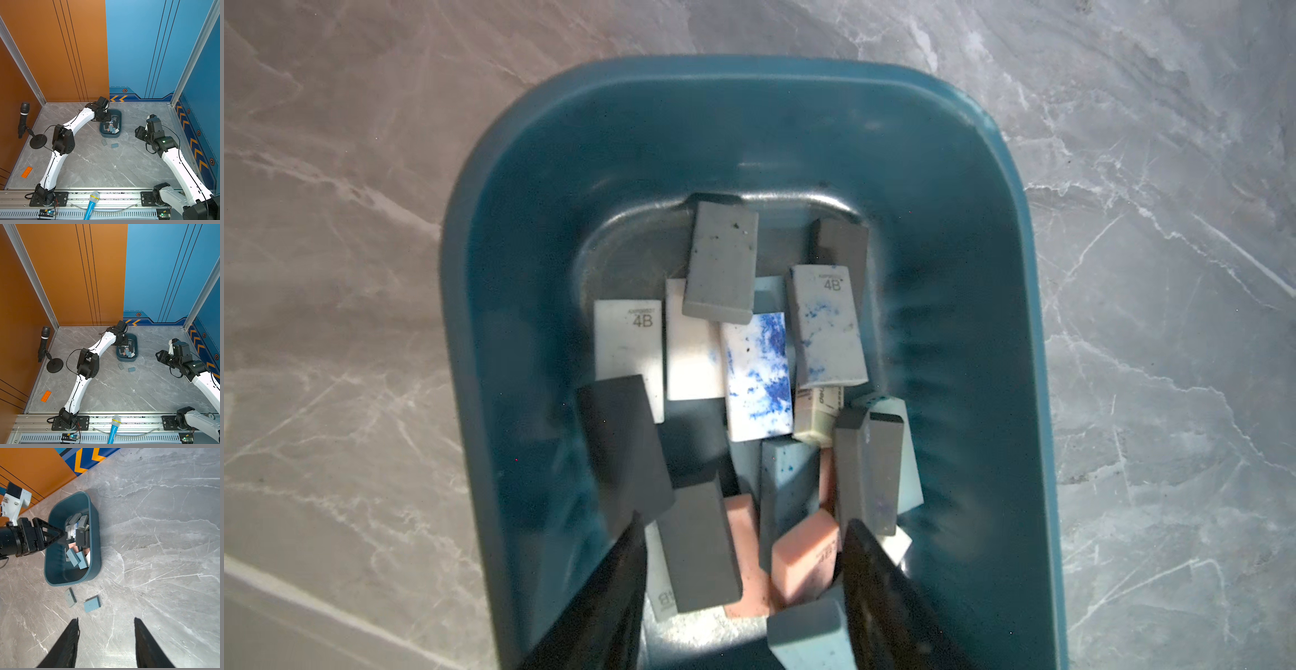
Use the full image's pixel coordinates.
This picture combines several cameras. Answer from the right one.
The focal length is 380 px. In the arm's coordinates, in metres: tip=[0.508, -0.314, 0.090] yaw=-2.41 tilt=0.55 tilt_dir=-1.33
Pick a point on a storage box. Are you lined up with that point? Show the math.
Storage box: at (967, 347)
Spot straight below the gripper: (717, 480)
Error right in the image ≈ 0.093 m
Error up in the image ≈ 0.044 m
Image right, in the arm's axes = (cos(yaw), sin(yaw)) = (cos(-2.41), sin(-2.41)) = (-0.744, -0.668)
Image up, in the arm's axes = (-sin(yaw), cos(yaw)) = (0.668, -0.744)
Move = error right × image right + error up × image up = 0.093 × (-0.744, -0.668) + 0.044 × (0.668, -0.744) = (-0.040, -0.095) m
Goal = tip + move = (0.508, -0.314) + (-0.040, -0.095) = (0.468, -0.409) m
Length of the move = √((-0.040)² + (-0.095)²) = 0.103 m
Lined up (within 0.02 m)? 0.103 ≥ 0.02, so no
